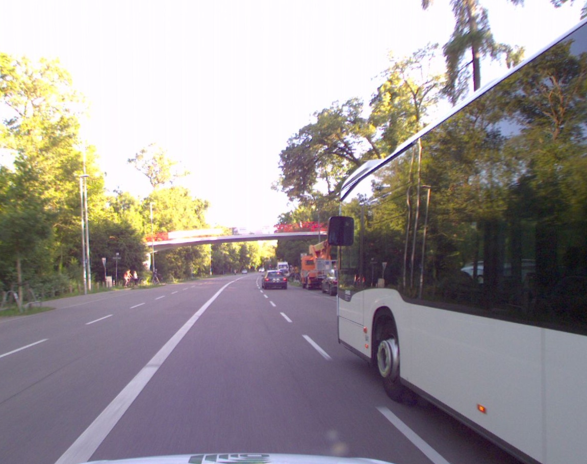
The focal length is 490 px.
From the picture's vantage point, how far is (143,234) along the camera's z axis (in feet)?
199

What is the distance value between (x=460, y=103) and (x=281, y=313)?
1303cm

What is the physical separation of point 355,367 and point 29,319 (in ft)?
40.0

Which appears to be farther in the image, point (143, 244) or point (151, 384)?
point (143, 244)

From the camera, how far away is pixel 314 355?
28.6 feet

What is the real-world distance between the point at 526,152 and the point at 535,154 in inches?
5.0

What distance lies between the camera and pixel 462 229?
5.38 m

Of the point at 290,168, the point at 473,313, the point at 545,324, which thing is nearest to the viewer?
the point at 545,324

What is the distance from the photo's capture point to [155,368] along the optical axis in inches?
289

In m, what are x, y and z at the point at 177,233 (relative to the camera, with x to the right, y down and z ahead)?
(-15.56, 0.24, 63.42)

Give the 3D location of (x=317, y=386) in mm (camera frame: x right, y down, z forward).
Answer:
(269, 1973, 6375)

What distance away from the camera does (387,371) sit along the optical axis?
5967mm

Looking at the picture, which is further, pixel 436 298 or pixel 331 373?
pixel 331 373

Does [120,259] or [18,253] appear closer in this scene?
[18,253]

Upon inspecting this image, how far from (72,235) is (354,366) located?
46.8 metres

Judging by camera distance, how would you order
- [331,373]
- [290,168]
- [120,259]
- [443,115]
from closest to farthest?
[443,115]
[331,373]
[290,168]
[120,259]

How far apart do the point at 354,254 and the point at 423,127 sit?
92.0 inches

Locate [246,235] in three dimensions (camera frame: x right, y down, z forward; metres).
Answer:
(-6.58, 0.53, 64.49)

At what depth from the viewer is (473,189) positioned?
7.02 metres

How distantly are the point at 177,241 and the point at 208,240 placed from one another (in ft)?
13.5

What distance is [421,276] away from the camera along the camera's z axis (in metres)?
5.25

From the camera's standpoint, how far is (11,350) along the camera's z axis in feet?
29.0

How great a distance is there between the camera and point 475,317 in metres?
3.88
